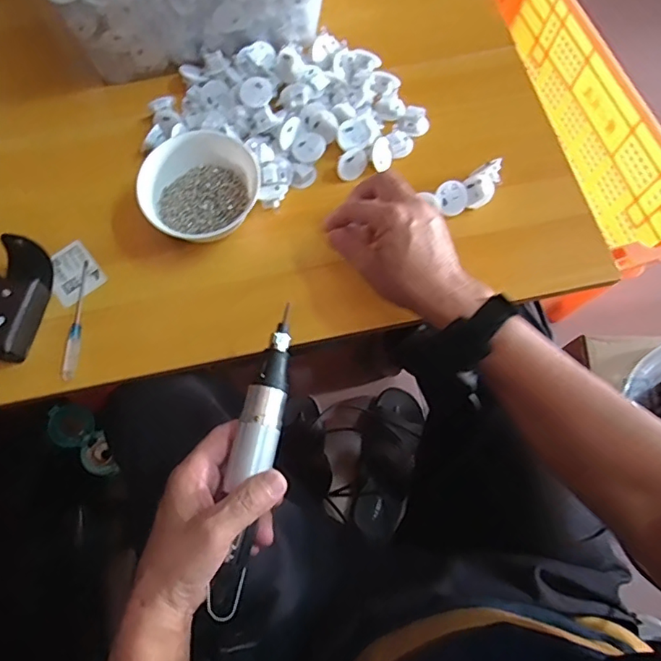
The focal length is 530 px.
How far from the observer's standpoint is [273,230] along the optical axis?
533 mm

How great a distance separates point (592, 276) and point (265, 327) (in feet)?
1.06

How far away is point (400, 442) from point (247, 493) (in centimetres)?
56.8

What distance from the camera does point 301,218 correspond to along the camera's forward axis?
0.54m

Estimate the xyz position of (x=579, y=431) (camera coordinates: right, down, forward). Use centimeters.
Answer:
(17.9, 7.4, 40.0)

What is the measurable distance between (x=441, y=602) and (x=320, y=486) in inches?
18.41

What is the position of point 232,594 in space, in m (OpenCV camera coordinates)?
(-0.070, 0.186, 0.364)

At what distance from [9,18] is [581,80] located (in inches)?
33.85

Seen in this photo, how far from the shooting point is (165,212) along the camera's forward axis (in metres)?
0.51

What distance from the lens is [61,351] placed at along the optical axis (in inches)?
18.65

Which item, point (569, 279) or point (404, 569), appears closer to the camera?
point (404, 569)

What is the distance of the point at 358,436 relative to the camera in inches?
36.97

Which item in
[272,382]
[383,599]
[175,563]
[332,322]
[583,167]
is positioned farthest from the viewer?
[583,167]

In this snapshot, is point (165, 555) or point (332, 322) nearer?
point (165, 555)

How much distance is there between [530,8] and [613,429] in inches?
34.02

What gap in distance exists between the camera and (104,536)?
742mm

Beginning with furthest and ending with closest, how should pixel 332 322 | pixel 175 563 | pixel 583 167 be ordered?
pixel 583 167 → pixel 332 322 → pixel 175 563

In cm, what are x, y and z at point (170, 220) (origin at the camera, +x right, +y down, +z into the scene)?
(-15.7, -10.7, 50.5)

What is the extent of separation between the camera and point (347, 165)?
542 millimetres

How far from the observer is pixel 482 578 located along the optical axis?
1.462 ft

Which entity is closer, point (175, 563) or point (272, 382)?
point (175, 563)

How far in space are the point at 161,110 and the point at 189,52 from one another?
8.0 centimetres

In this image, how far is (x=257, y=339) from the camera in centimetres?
49.6
